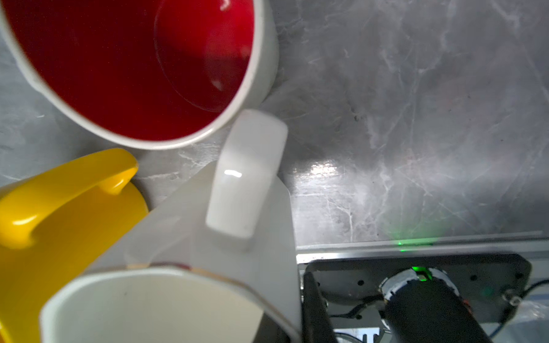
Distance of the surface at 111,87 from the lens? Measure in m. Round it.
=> Approximately 0.10 meters.
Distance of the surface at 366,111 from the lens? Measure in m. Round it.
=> Approximately 0.14 meters.
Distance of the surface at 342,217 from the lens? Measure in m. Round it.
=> Approximately 0.18 meters.
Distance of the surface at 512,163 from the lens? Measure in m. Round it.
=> Approximately 0.15 meters.
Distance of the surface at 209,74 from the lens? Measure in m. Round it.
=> Approximately 0.14 meters.
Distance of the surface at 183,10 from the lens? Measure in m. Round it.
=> Approximately 0.13 meters.
